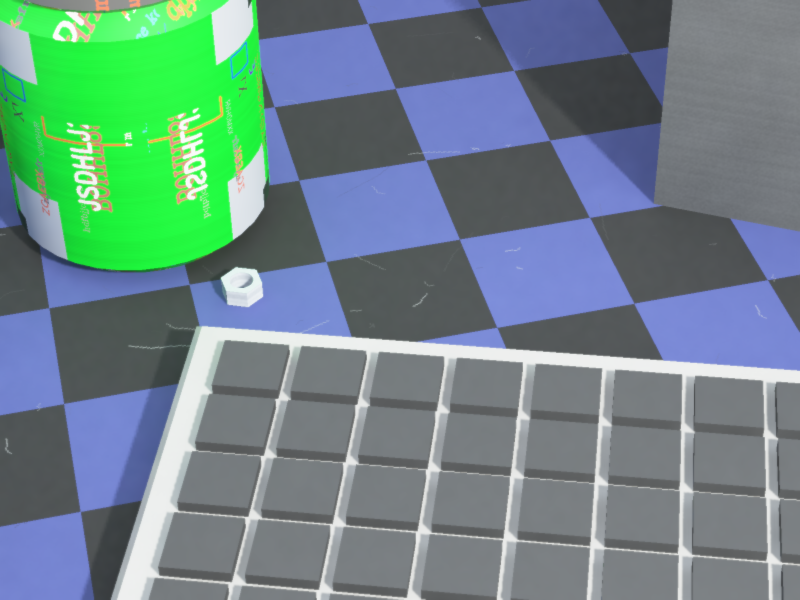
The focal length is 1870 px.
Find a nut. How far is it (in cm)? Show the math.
Pixel: (239, 281)
Endpoints: (222, 289), (261, 285)
Apparent span = √((261 - 222)² + (289 - 285)²) = 39 px
Real span ≈ 1.0 cm
Depth = focal length · real span / apparent span = 1870 · 1.0 / 39 = 47.9 cm
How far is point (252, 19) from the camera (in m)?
0.477
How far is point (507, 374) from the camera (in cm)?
44.5
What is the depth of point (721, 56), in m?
0.483
